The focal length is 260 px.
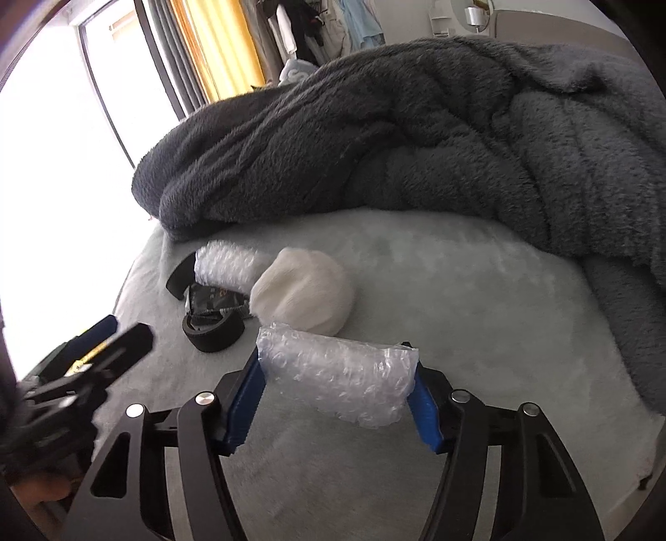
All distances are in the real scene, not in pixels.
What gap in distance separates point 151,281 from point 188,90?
5.863 feet

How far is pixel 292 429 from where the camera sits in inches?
4.72

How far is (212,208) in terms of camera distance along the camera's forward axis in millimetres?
237

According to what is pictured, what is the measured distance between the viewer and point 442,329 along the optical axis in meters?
0.146

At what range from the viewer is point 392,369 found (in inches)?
3.48

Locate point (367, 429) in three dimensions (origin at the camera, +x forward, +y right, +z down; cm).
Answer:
(11.4, 1.8, 7.6)

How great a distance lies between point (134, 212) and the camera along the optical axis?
156.2cm

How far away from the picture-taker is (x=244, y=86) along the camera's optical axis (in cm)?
135.5

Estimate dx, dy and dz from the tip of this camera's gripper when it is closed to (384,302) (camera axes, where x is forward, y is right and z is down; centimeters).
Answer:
(4.2, 3.4, -2.1)

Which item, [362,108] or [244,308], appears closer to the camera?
[244,308]

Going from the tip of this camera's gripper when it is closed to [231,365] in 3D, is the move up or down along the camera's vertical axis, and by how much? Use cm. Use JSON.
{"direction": "down", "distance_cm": 2.1}

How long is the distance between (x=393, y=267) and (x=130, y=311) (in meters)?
0.284

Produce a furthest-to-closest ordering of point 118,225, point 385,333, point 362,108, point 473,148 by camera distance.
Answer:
point 118,225
point 362,108
point 473,148
point 385,333

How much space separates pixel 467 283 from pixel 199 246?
0.959 ft

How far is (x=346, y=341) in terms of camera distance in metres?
0.107

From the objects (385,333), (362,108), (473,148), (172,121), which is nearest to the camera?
(385,333)

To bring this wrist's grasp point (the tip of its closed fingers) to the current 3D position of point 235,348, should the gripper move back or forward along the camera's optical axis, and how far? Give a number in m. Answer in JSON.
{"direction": "forward", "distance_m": 0.039}

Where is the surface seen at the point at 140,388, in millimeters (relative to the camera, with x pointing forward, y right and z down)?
(148, -154, 87)

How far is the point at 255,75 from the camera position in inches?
52.22

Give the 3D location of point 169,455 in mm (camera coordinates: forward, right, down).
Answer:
(109, -105, 112)

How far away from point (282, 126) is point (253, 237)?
0.124m

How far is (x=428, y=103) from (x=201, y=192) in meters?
0.243

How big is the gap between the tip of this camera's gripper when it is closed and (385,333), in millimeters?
39

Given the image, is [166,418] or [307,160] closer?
[166,418]

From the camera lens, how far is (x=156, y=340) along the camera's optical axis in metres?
0.183

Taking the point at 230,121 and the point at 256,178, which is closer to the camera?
the point at 256,178

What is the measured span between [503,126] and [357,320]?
237 mm
